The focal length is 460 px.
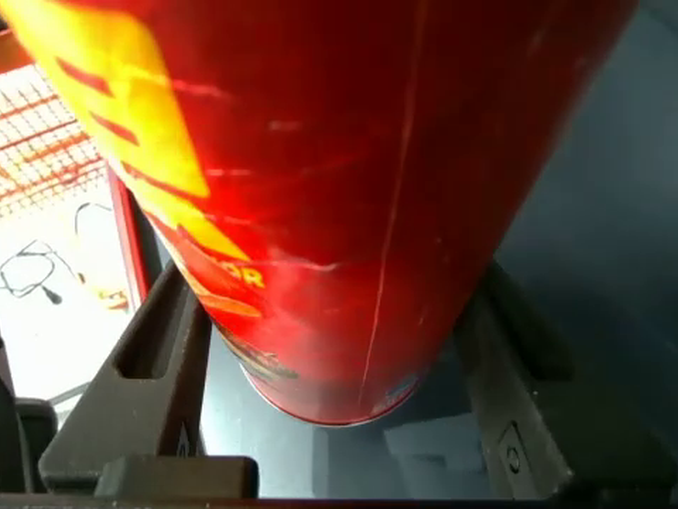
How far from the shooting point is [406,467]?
173 mm

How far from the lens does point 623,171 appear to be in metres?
0.23

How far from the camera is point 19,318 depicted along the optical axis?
4.043 feet

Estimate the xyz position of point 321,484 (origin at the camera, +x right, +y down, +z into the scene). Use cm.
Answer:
(-0.7, 8.5, 17.1)

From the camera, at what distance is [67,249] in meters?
1.29

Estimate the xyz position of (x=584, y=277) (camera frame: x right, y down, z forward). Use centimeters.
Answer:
(10.5, 1.0, 20.8)

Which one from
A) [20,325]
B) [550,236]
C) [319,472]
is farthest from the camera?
[20,325]

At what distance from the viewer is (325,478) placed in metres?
0.17

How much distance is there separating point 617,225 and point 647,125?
61 millimetres

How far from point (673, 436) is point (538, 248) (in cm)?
8.5

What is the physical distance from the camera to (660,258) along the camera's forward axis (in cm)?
20.8

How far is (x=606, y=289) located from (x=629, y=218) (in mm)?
38

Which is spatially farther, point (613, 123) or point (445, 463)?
point (613, 123)

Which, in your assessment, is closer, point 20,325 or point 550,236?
point 550,236

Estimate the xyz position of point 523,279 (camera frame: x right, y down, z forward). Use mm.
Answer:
(80, 11, 209)

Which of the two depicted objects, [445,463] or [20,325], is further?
[20,325]

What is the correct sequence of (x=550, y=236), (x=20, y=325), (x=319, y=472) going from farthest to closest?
(x=20, y=325), (x=550, y=236), (x=319, y=472)

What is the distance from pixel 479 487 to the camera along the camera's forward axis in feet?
0.56

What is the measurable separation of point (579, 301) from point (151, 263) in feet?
0.63

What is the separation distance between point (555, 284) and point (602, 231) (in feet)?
0.12

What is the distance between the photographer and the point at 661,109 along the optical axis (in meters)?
0.24

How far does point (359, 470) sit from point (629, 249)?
0.15 m

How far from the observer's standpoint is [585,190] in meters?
0.23
